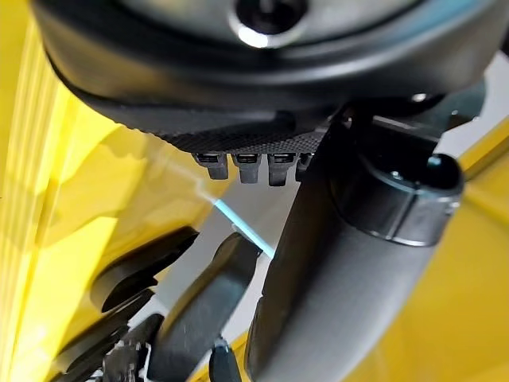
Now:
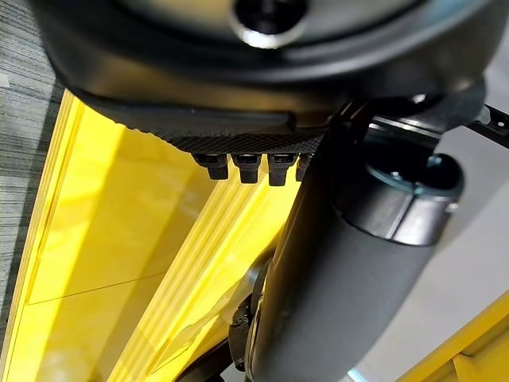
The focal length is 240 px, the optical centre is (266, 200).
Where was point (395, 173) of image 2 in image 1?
on the gripper
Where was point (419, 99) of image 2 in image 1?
on the gripper
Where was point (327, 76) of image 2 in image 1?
on the gripper
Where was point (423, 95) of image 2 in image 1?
on the gripper
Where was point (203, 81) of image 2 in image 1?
on the gripper
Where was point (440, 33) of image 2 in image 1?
on the gripper
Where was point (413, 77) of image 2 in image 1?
on the gripper
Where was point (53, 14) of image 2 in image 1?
on the gripper
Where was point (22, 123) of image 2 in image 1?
out of view
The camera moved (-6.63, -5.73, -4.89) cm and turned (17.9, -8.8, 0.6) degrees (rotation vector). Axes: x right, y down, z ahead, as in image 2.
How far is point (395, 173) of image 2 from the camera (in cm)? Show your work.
Match in image 1: it moves with the camera, so can't triangulate
Depth ≈ 4.9 cm
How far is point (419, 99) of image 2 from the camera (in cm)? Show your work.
Match in image 1: it moves with the camera, so can't triangulate
Depth ≈ 5.0 cm
